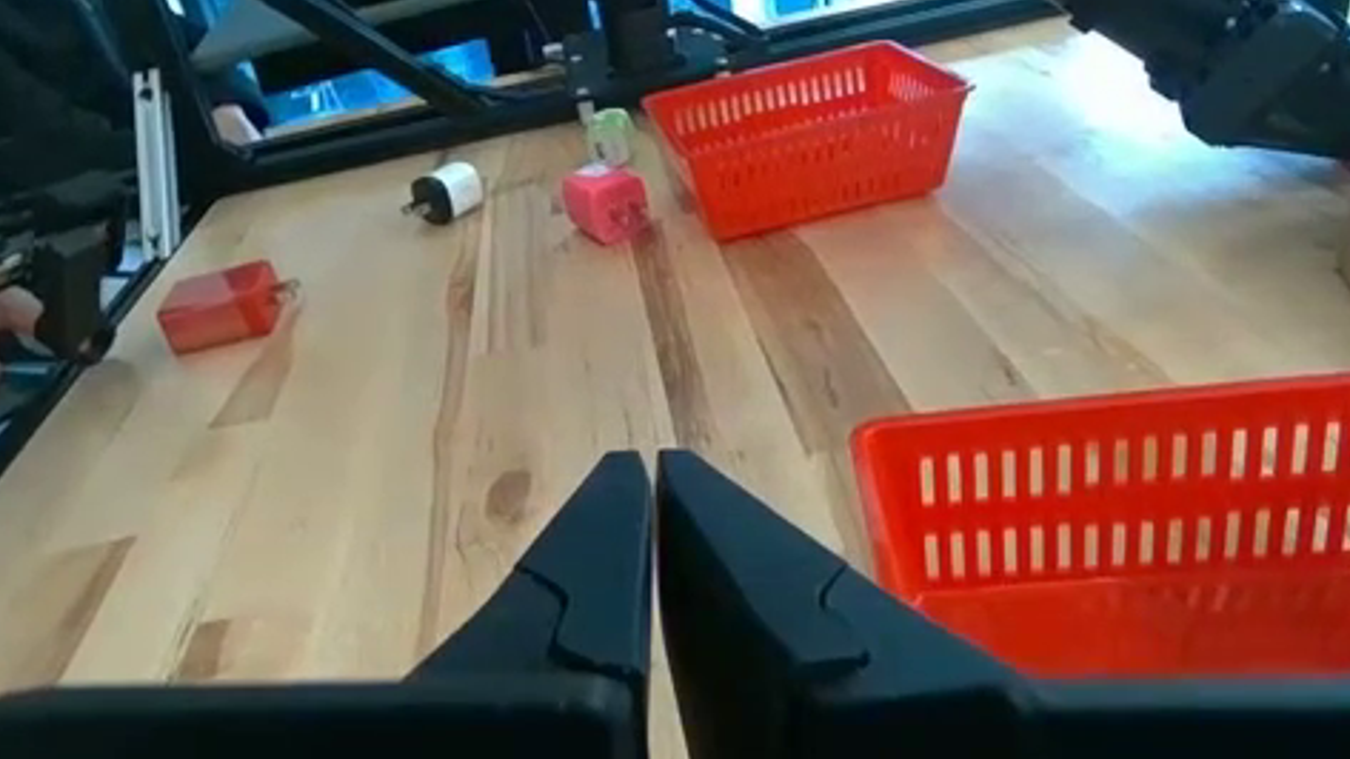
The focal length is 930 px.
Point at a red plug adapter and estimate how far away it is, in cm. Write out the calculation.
Pixel: (606, 195)
Endpoints: (566, 205), (646, 205)
Span in the image = 646 − 566 = 80 px
Actual span ≈ 4.5 cm
Distance = focal length × actual span ÷ span in the image = 930 × 4.5 ÷ 80 = 52.3 cm
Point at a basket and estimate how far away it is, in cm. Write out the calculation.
Pixel: (809, 138)
Endpoints: (685, 168), (962, 102)
Span in the image = √((962 − 685)² + (168 − 102)²) = 285 px
Actual span ≈ 14.1 cm
Distance = focal length × actual span ÷ span in the image = 930 × 14.1 ÷ 285 = 46.0 cm
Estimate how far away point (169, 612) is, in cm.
32.8
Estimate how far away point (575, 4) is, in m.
1.037
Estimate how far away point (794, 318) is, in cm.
41.5
